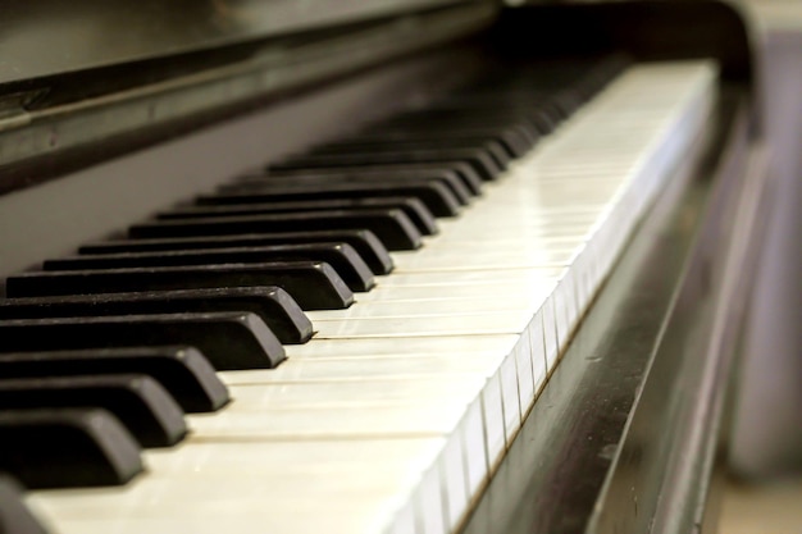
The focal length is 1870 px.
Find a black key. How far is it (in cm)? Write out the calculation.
Pixel: (279, 274)
Endpoints: (5, 282), (343, 282)
Span in pixels = 343 - 5 = 338 px
Physical span ≈ 8.3 cm
Depth = focal length · physical span / span in pixels = 1870 · 8.3 / 338 = 45.9 cm
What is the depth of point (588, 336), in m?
0.481
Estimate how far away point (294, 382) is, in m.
0.396
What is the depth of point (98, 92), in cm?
50.9
